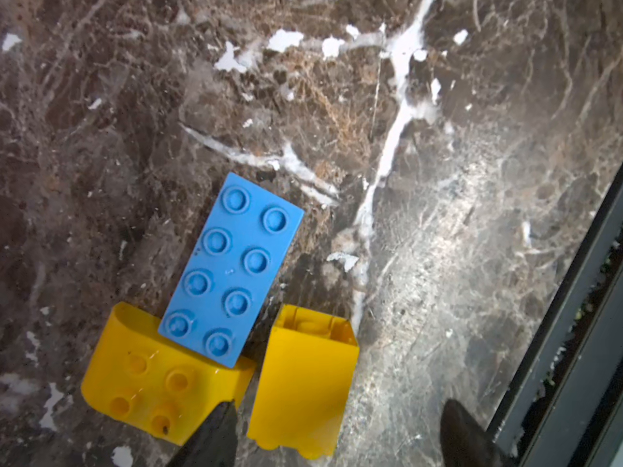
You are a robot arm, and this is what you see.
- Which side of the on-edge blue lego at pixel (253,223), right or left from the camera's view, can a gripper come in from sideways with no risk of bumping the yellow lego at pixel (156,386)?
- Right.
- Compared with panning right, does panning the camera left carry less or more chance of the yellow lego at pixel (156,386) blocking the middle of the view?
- More.
